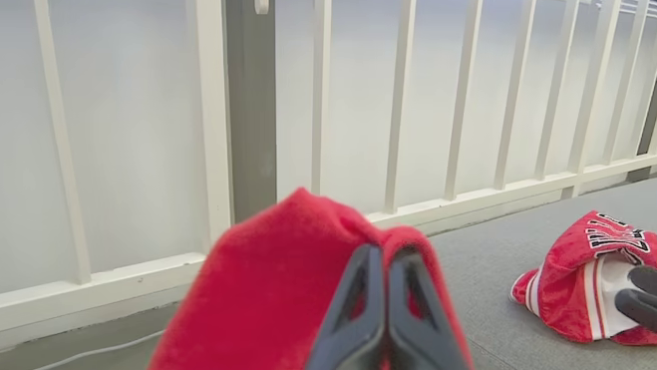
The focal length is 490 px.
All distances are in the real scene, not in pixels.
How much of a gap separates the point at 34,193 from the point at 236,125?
0.377 m

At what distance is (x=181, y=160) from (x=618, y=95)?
150.4cm

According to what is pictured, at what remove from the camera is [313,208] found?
10.9 cm

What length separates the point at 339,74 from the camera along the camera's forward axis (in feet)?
3.693

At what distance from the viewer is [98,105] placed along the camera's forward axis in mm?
894

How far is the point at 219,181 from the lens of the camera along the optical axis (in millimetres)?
795

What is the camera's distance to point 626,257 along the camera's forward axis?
0.468 m

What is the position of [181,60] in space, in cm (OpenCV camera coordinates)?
(-27.2, -23.2, 95.6)

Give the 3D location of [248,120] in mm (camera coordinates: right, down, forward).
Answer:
(-157, -128, 1001)

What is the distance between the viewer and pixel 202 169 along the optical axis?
0.779 metres

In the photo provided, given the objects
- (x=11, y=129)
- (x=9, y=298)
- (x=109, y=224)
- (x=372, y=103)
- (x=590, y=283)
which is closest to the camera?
(x=590, y=283)

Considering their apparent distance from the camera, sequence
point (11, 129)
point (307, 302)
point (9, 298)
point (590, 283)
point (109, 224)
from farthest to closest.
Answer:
point (109, 224)
point (11, 129)
point (9, 298)
point (590, 283)
point (307, 302)

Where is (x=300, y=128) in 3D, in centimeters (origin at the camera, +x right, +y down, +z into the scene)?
(-5.9, -12.3, 108.6)

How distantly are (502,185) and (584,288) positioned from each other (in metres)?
0.836

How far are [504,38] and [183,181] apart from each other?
0.876m

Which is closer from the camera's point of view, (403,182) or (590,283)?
(590,283)

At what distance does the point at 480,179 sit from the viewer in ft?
4.442

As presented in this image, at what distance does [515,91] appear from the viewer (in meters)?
1.244

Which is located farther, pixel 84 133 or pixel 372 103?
pixel 372 103

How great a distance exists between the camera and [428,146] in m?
1.275

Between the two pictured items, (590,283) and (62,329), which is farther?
(62,329)

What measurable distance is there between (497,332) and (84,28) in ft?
2.628

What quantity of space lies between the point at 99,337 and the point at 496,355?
2.403 feet
